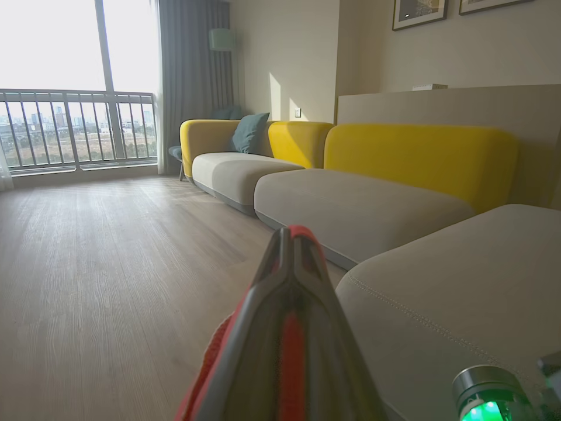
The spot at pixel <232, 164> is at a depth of 6.9 ft.
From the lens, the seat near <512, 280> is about 1.9 ft away.
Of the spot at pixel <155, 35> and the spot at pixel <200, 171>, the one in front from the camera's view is the spot at pixel <200, 171>.
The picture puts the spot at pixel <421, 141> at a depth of 4.6 ft.
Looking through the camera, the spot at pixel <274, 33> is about 9.2 ft away.
